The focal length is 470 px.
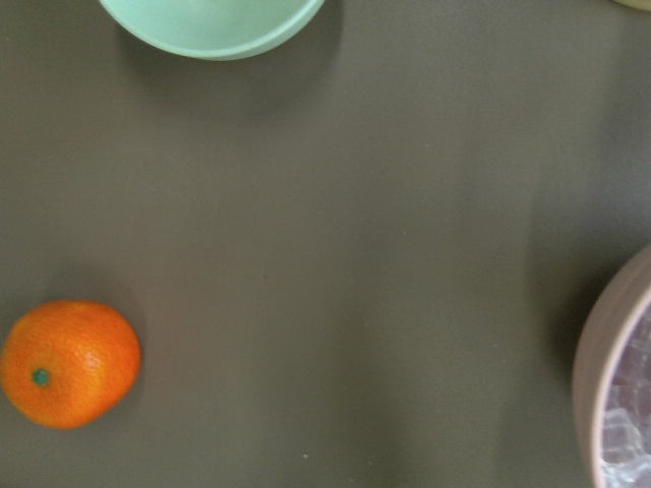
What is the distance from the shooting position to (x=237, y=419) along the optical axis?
30.1 cm

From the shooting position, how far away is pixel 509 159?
264 mm

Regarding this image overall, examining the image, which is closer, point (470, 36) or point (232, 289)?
point (470, 36)

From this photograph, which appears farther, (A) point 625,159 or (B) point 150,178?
(B) point 150,178

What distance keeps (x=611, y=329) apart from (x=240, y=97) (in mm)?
223

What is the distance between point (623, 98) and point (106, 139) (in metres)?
0.300

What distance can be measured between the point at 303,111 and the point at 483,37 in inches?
4.23

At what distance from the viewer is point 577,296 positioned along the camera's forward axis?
26.6cm

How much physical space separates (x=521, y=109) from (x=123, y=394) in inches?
11.40

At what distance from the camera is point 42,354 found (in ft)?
0.843

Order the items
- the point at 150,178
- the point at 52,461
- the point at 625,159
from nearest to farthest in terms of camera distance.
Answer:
1. the point at 625,159
2. the point at 150,178
3. the point at 52,461

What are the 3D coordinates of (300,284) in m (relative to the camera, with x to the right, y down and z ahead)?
(-0.016, 0.025, 0.286)

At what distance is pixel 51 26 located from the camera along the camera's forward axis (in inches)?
11.40

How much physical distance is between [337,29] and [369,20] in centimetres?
1.9

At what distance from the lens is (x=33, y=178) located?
0.989 ft

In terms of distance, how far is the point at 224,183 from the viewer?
286 mm

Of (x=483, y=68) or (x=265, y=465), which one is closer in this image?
(x=483, y=68)

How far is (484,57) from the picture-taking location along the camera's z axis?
260mm

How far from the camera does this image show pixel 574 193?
0.261m

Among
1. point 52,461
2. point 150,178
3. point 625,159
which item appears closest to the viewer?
point 625,159

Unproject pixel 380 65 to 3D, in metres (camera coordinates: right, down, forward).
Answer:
(0.031, -0.101, 0.267)

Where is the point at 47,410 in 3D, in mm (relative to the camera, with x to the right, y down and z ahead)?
(-156, 94, 262)

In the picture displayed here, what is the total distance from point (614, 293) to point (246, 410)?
21.7cm
